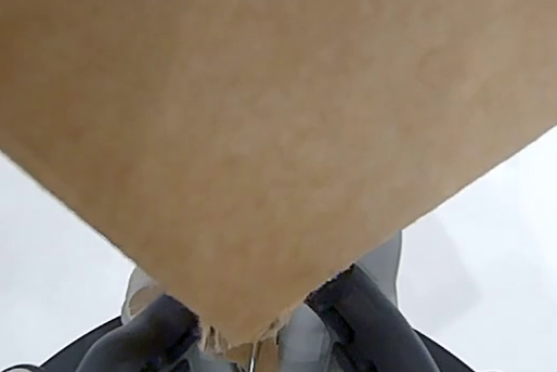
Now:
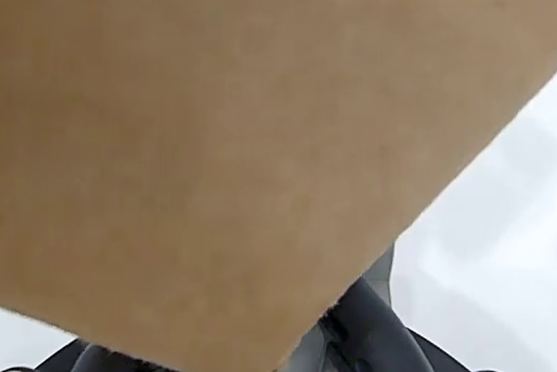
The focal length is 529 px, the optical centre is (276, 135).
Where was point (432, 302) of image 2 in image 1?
[424, 264]
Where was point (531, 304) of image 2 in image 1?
[518, 274]
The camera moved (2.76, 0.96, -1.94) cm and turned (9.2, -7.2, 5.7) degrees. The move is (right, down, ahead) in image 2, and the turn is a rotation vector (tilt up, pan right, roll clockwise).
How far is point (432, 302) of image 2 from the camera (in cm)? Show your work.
Match in image 1: (424, 264)
Lens distortion: small
With the camera's turn undone = (424, 264) rotated by (-9.2, 7.2, -5.7) degrees = (527, 346)
Shift in x = 527 - 432 = 95 px
Pixels from centre = 527 - 276 = 251 px
Depth = (focal length * move right - pixels from centre * move ahead) / shift = (529 * 2.76 - 251 * (-1.94)) / 95 = (1460.04 - (-486.94)) / 95 = 1946.98 / 95 = 20.5 cm
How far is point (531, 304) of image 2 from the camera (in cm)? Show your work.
Match in image 1: (518, 274)
Lens distortion: too large to triangulate
Depth ≈ 19.8 cm
